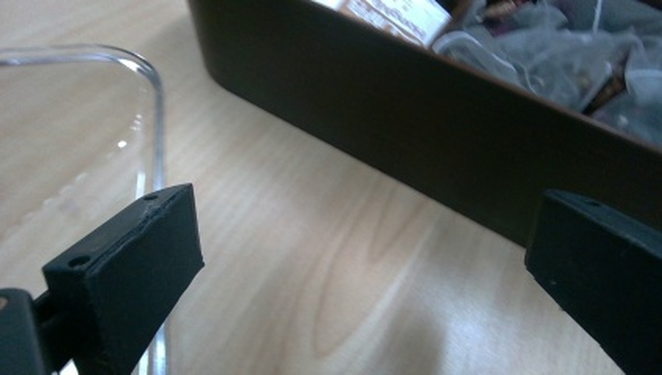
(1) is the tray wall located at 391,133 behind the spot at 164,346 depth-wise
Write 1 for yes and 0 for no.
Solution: 1
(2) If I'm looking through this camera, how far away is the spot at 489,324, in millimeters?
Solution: 122 mm, roughly.
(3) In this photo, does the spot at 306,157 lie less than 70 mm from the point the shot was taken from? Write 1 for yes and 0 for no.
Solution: 0
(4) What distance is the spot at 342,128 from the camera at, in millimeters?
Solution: I'd estimate 146 mm.
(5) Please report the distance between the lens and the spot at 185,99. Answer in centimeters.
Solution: Depth: 16.8 cm.
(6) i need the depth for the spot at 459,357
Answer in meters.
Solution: 0.115 m, roughly.
